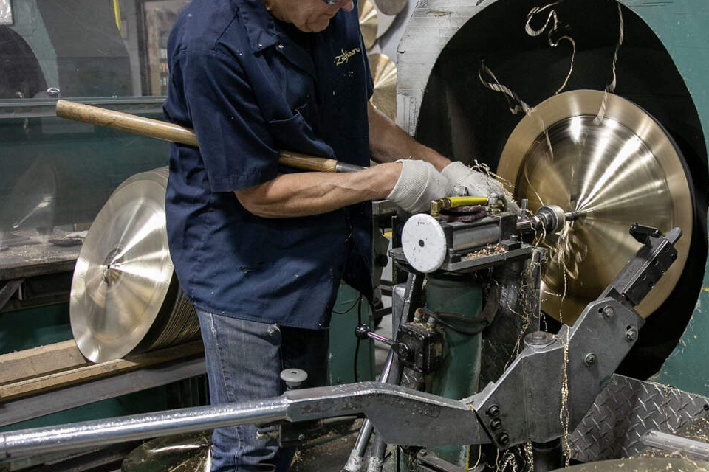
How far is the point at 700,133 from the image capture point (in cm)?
194

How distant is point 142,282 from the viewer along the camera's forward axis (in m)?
2.70

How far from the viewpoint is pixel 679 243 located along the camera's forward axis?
5.80ft

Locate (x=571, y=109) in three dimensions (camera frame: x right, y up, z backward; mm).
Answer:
(498, 291, -1989)

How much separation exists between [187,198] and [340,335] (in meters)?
1.42

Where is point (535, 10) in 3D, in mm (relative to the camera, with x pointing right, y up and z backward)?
(420, 521, -2032)

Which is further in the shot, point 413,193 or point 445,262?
point 413,193

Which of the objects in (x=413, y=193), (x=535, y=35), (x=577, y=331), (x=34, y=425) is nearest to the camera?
(x=577, y=331)

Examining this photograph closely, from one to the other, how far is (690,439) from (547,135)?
2.86 ft

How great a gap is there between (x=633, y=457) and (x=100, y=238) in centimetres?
203

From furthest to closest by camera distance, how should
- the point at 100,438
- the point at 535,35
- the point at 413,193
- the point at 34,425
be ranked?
the point at 34,425, the point at 535,35, the point at 413,193, the point at 100,438

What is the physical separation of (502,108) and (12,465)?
6.52 ft

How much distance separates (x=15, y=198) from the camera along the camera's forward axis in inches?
134

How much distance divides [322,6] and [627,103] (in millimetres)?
669

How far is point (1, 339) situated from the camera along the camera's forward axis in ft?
10.4

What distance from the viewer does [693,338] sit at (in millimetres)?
1624

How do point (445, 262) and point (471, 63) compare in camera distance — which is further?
point (471, 63)

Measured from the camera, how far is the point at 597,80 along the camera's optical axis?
2.09 metres

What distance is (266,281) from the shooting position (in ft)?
6.00

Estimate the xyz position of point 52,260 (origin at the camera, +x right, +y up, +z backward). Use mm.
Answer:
(-980, -89, -3094)

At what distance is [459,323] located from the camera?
162cm

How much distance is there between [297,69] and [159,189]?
1.08m

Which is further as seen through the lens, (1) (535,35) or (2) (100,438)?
(1) (535,35)
